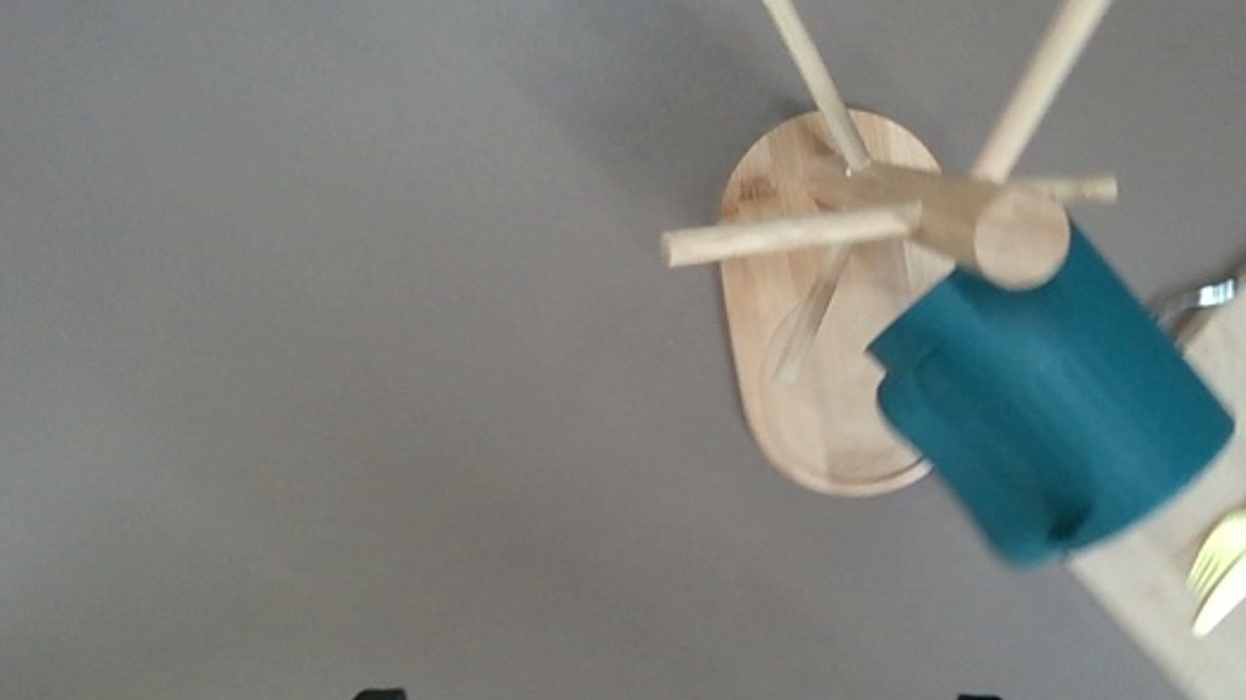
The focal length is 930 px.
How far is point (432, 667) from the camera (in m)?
0.56
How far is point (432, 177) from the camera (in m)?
0.48
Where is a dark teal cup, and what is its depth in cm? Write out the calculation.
Location: (1047, 398)
Edge pixels: (944, 278), (1143, 515)
Size in pixels = sqrt((1143 - 944)^2 + (515 - 278)^2) = 309 px
True size ≈ 9.2 cm
Depth = focal length * true size / size in pixels = 930 * 9.2 / 309 = 27.7 cm
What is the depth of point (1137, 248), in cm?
52.5
